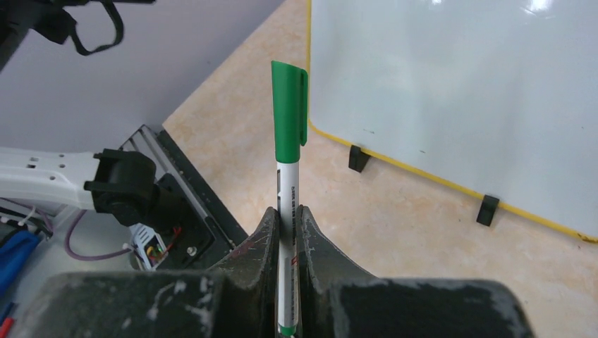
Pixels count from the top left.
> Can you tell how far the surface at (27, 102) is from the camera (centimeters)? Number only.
55.7
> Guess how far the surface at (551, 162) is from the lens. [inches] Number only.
9.7
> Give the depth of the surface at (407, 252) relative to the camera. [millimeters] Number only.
332
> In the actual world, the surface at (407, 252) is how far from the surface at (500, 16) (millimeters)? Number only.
234
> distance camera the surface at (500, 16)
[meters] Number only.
0.235
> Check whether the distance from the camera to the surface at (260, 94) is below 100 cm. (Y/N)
Y.
